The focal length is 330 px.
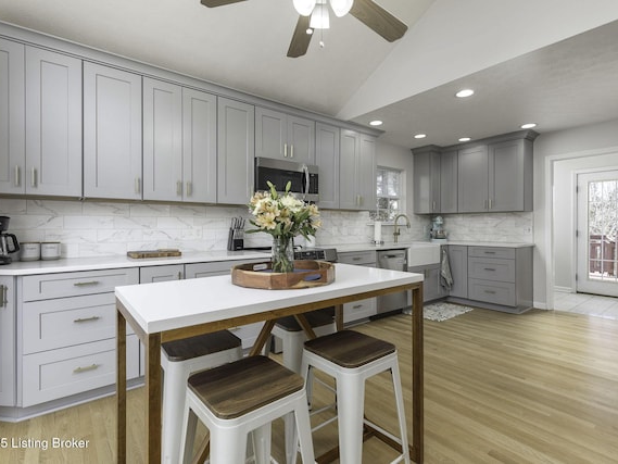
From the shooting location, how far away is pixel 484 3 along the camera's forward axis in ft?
8.72

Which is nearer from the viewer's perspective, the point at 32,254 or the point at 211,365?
the point at 211,365

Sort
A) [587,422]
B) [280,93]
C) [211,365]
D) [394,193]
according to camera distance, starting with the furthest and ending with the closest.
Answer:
[394,193], [280,93], [587,422], [211,365]

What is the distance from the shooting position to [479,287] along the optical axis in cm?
459

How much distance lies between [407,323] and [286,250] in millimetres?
2986

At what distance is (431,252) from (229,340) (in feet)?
12.6

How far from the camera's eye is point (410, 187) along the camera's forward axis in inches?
215

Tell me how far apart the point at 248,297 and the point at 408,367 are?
1979 millimetres

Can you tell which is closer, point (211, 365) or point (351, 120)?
point (211, 365)

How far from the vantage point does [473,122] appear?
158 inches

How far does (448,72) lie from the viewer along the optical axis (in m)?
2.90

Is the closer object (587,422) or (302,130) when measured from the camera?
(587,422)

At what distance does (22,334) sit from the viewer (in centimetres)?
201

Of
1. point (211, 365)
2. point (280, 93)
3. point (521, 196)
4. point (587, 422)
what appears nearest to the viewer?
point (211, 365)

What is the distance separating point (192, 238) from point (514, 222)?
14.6ft

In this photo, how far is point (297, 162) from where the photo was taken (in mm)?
3556

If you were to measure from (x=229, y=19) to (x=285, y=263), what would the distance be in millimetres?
2266

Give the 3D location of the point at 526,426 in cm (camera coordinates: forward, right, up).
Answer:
(190, 127, -113)

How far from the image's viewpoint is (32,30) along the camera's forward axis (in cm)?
221

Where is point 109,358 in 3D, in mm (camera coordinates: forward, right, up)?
(2290, -1371, -866)

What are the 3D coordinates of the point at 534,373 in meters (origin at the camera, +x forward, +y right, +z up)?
(2.58, 1.80, -1.12)

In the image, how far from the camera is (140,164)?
2.66m

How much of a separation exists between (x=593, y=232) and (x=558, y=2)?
15.0ft
